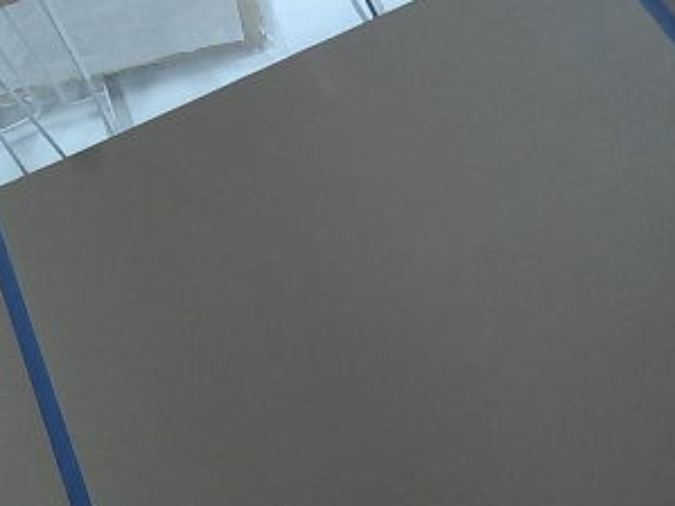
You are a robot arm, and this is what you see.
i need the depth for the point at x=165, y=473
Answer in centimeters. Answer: about 52.5 centimeters
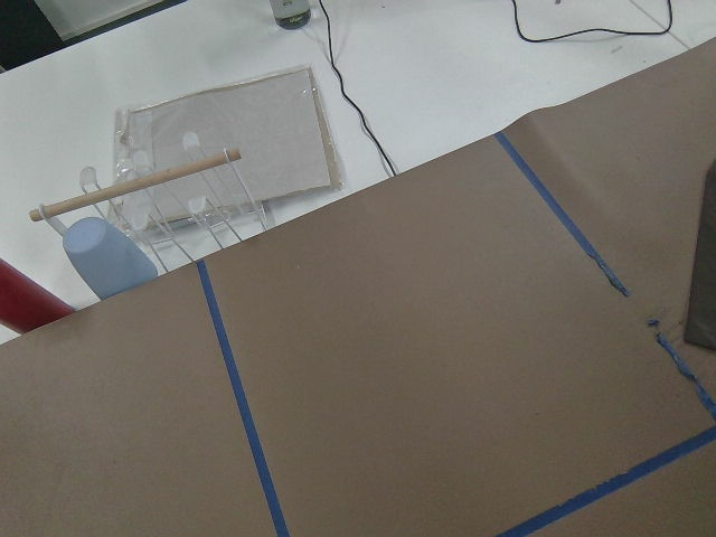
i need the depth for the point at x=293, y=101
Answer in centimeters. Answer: about 86.5 centimeters
